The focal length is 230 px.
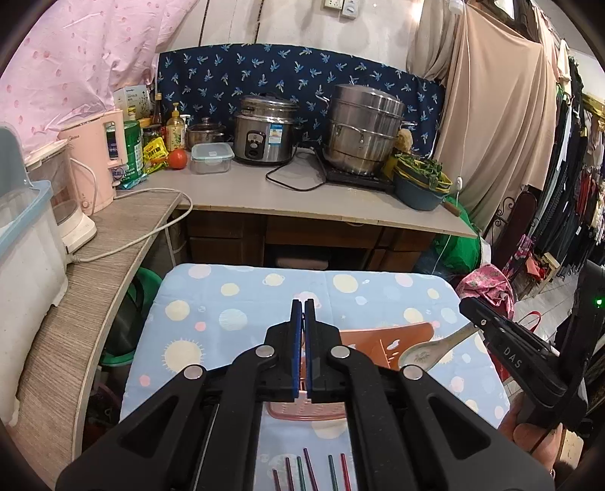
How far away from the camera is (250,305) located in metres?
0.399

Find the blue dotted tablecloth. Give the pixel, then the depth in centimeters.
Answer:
(235,298), 40.5 centimeters

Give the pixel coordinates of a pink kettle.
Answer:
[98,159]

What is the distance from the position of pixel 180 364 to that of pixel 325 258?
0.969 meters

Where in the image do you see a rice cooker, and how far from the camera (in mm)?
(265, 128), 742 mm

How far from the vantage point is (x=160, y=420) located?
0.045m

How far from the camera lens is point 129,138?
1.598 ft

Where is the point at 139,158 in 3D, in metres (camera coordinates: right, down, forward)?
(-0.526, -0.280, 0.574)

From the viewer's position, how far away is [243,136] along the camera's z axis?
0.761 meters

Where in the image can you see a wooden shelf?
(95, 272)

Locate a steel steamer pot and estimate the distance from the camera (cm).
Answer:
(363,128), 69.6 cm

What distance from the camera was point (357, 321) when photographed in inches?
15.80

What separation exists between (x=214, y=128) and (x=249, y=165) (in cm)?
26.8

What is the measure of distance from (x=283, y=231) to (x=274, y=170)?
238 mm

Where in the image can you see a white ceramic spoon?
(431, 349)

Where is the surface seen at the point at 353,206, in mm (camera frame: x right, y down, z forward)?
(156, -121, 707)

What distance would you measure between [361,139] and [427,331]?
0.662 m

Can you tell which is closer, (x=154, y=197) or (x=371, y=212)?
(x=154, y=197)

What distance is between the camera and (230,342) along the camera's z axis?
334mm

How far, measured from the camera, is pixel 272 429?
23.4 centimetres

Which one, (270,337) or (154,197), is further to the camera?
(154,197)

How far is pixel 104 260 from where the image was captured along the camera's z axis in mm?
318

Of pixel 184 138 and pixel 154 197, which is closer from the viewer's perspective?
pixel 154 197
